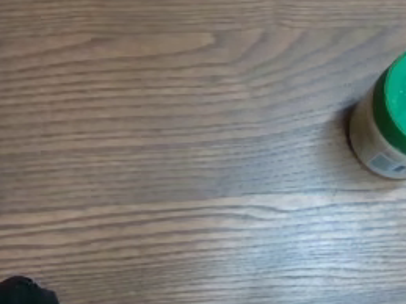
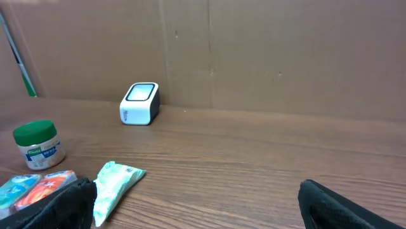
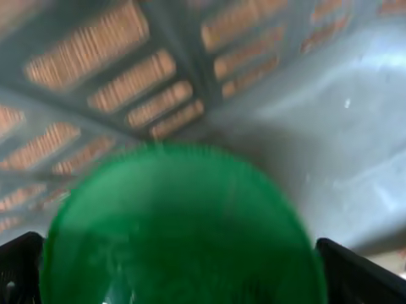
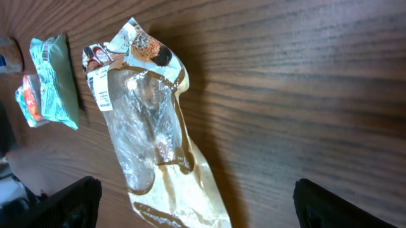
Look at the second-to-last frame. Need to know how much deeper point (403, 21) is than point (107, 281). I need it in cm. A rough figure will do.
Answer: 5
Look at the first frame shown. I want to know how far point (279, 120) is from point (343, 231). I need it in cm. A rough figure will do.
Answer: 9
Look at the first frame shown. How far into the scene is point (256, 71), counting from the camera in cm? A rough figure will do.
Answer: 37
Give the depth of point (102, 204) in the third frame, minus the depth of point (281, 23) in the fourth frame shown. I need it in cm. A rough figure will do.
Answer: -5
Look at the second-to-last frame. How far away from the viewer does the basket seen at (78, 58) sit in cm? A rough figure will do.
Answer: 6
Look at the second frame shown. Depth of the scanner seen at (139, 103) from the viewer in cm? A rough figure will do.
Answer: 56
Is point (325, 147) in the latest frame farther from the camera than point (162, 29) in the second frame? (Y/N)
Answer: N
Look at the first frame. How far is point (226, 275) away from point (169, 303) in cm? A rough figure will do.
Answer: 4
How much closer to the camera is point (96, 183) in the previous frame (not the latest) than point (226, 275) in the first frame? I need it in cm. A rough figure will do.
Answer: 27
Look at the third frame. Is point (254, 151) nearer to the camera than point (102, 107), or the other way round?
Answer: point (102, 107)
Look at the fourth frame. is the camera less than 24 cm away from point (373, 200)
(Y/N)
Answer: Y
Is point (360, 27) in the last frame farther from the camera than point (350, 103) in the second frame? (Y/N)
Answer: N
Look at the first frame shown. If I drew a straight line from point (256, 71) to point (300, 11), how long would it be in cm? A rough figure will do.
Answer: 6
